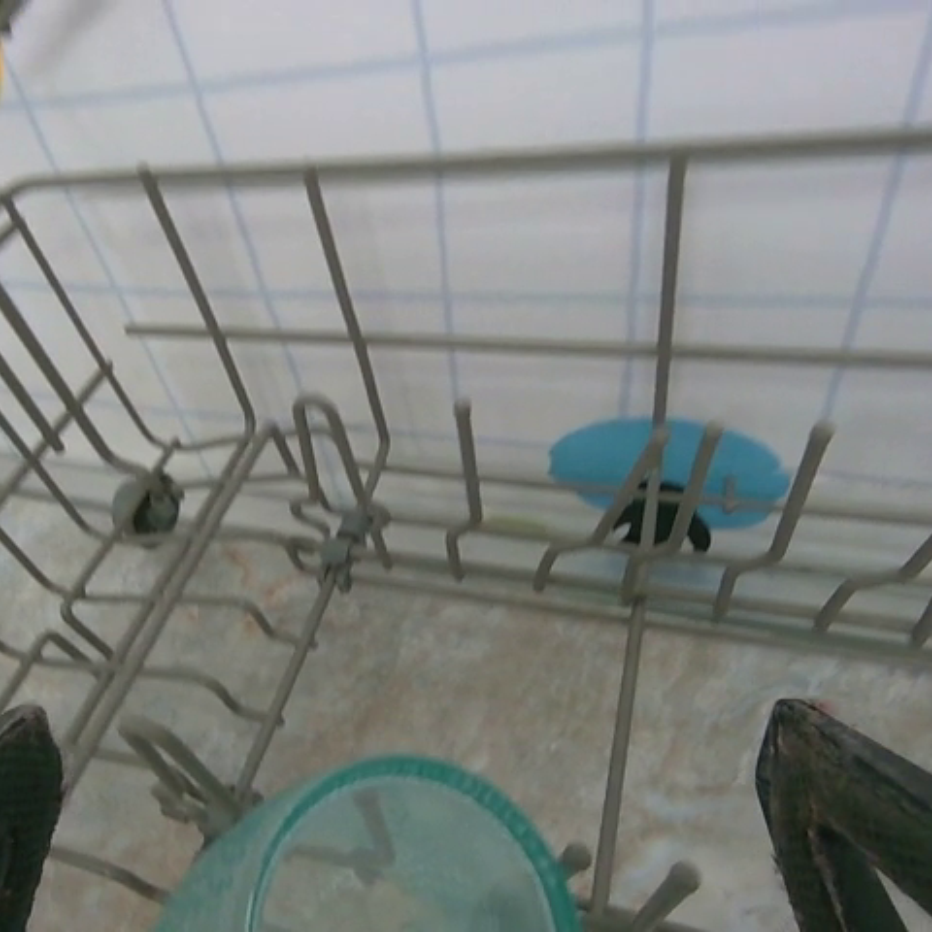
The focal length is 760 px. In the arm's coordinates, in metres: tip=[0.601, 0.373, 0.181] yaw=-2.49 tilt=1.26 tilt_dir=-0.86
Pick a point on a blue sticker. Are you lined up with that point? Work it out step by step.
Blue sticker: pixel (599, 451)
Where the gripper would land, going straight down: (440, 819)
Offset right in the image ≈ 0.054 m
Offset up in the image ≈ 0.178 m
Image right, in the arm's axes = (cos(yaw), sin(yaw)) = (cos(-2.49), sin(-2.49)) = (-0.795, -0.606)
Image up, in the arm's axes = (-sin(yaw), cos(yaw)) = (0.606, -0.795)
Move = offset right × image right + offset up × image up = 0.054 × (-0.795, -0.606) + 0.178 × (0.606, -0.795) = (0.065, -0.174) m
Goal = tip + move = (0.601, 0.373) + (0.065, -0.174) = (0.666, 0.199) m
Distance to move = √(0.065² + (-0.174)²) = 0.186 m
Lined up (within 0.02 m)? 0.186 ≥ 0.02, so no
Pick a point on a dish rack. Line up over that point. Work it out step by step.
Dish rack: pixel (342, 532)
Where the gripper would land, going straight down: (440, 819)
Offset right in the image ≈ -0.049 m
Offset up in the image ≈ 0.149 m
Image right, in the arm's axes = (cos(yaw), sin(yaw)) = (cos(-2.49), sin(-2.49)) = (-0.795, -0.606)
Image up, in the arm's axes = (-sin(yaw), cos(yaw)) = (0.606, -0.795)
Move = offset right × image right + offset up × image up = -0.049 × (-0.795, -0.606) + 0.149 × (0.606, -0.795) = (0.129, -0.089) m
Goal = tip + move = (0.601, 0.373) + (0.129, -0.089) = (0.730, 0.284) m
Distance to move = √(0.129² + (-0.089)²) = 0.157 m
Lined up before moving (within 0.02 m)? 0.157 ≥ 0.02, so no
